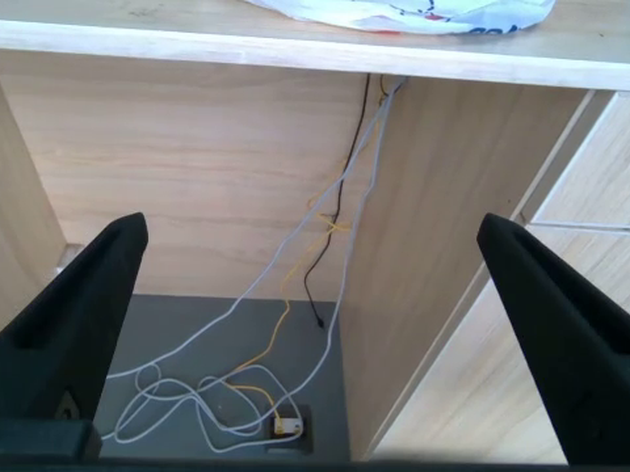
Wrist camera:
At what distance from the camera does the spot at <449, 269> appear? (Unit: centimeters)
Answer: The spot at <449, 269> sits about 57.0 cm away.
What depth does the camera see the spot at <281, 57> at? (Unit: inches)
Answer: Approximately 10.9 in.
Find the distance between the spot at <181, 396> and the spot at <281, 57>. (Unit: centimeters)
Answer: 99.3 cm
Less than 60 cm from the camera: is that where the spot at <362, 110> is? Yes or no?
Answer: no
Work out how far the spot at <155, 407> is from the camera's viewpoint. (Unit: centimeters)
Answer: Looks like 105.6 cm.
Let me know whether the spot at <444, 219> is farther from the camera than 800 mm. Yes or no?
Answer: no
